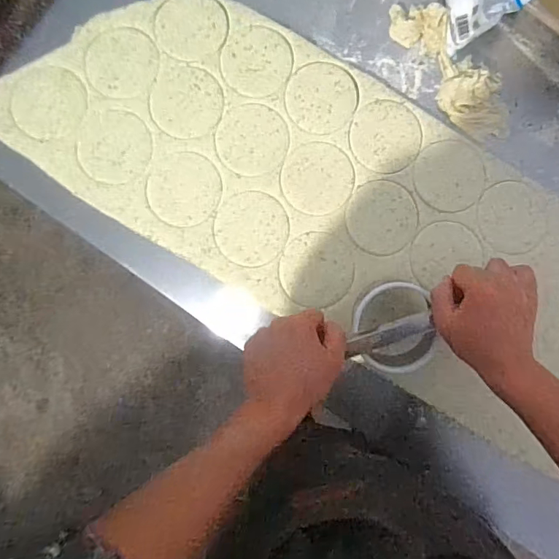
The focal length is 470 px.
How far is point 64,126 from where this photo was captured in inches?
25.49

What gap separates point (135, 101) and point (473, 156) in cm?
47.0

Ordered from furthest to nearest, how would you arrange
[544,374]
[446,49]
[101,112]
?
[101,112], [446,49], [544,374]

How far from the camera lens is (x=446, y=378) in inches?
25.42

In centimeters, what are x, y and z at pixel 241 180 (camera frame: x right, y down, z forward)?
(-5.1, -13.6, 63.8)

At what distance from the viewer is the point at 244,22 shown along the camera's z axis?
603 mm

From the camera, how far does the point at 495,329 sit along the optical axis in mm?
481

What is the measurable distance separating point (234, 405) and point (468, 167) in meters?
0.416

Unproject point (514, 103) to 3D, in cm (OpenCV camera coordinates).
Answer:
(32.9, -24.3, 58.5)

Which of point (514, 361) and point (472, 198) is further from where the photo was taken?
point (472, 198)

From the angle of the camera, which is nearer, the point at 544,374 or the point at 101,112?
the point at 544,374

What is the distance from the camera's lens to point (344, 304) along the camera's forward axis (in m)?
0.621

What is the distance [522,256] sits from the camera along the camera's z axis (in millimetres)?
594

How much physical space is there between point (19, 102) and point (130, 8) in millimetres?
197

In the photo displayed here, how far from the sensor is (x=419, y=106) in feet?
1.962

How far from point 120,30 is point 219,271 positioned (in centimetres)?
36.2

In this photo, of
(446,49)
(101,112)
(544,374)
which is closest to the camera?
(544,374)

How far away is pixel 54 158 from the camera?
0.651 meters

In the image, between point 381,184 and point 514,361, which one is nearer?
point 514,361

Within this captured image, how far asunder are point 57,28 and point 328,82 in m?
0.419

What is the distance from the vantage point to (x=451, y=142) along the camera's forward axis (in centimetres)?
59.4

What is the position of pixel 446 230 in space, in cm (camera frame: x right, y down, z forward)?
(22.8, -6.5, 60.7)

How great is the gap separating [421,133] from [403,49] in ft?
0.414
